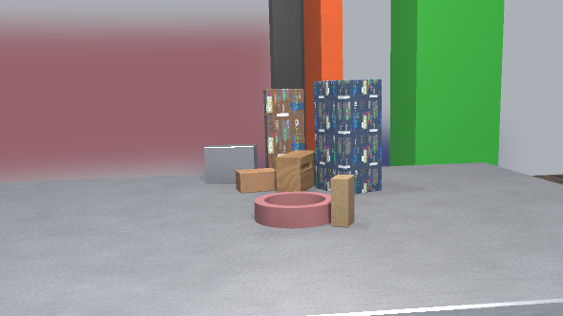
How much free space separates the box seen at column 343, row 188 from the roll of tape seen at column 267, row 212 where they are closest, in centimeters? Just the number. 0.5
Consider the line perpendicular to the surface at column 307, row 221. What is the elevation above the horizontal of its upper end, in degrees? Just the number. 0
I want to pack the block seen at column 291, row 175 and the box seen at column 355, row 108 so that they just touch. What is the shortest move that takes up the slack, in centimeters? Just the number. 0.8
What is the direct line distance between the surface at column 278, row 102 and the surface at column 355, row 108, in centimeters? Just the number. 16.3
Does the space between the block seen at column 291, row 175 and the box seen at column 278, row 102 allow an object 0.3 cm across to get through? Yes.
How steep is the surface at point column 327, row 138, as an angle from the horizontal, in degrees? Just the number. 90
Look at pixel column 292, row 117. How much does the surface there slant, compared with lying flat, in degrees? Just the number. 90
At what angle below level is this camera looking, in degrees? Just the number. 7
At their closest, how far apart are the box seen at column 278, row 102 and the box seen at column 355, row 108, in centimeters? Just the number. 6.1
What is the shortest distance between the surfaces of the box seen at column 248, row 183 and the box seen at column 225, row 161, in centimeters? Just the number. 4.1
